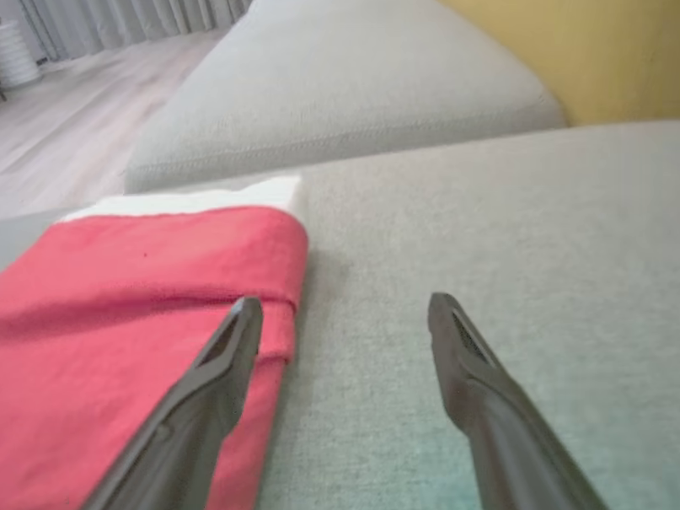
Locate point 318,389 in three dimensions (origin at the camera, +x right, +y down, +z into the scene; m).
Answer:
(-0.009, 0.052, 0.160)

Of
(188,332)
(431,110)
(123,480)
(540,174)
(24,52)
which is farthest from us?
(24,52)

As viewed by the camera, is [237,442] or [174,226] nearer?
[237,442]

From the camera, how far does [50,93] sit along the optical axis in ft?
7.831

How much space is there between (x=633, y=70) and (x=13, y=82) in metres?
3.399

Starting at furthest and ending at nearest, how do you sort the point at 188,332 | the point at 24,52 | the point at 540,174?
the point at 24,52, the point at 540,174, the point at 188,332

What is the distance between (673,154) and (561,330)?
7.75 inches

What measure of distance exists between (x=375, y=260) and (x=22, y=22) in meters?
4.104

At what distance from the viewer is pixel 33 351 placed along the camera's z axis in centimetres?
15.0

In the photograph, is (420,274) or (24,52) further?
(24,52)

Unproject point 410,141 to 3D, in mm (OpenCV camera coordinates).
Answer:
(80, -128, 477)

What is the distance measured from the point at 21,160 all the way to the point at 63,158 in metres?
0.216

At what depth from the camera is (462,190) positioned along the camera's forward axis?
268 mm

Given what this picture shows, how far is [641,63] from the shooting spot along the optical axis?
1.362ft

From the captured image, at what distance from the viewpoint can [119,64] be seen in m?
2.711

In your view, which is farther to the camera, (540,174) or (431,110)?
(431,110)

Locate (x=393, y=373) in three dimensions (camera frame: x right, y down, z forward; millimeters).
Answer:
(21, 47, 161)

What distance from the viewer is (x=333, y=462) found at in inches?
5.40

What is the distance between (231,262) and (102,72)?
306.6cm

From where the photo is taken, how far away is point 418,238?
0.230 metres

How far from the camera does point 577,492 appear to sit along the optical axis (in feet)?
0.192

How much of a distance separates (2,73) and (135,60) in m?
0.813

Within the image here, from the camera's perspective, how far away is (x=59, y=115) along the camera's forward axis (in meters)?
2.008
